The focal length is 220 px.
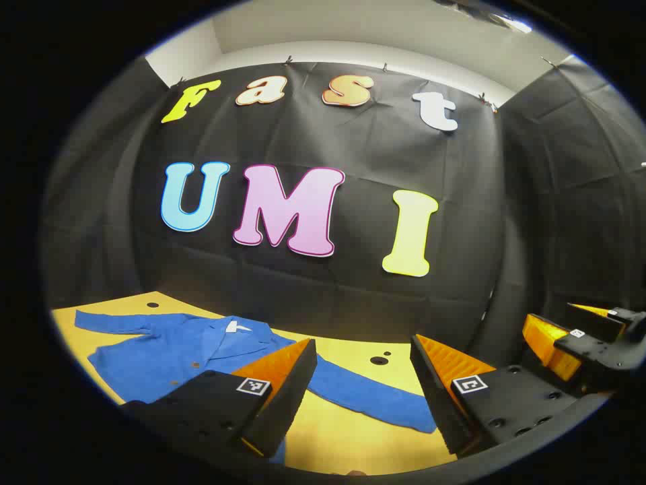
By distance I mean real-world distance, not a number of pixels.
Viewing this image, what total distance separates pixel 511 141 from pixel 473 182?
350mm

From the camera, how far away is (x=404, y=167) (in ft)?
2.184

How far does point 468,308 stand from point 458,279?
14.5cm

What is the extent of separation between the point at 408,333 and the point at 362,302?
0.221m

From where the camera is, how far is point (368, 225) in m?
0.674

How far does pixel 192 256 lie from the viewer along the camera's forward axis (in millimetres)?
734

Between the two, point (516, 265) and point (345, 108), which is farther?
point (345, 108)

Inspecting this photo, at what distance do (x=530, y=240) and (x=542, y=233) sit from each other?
0.206 feet

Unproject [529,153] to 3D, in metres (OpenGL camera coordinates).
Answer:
(0.788, 0.423, -0.481)

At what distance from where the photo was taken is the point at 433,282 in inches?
25.34

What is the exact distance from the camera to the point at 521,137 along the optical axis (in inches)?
19.64

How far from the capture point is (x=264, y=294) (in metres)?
0.704

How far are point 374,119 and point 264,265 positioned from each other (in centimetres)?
71.8

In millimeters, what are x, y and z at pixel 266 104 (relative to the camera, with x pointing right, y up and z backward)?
(-271, 656, -719)

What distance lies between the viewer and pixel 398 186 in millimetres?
668

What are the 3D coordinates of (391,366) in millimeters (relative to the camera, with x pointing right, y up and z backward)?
(196, -437, -540)

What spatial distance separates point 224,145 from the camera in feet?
2.395

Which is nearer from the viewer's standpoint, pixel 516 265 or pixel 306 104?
pixel 516 265

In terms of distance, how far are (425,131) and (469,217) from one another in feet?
1.353

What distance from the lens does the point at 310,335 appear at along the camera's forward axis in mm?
692
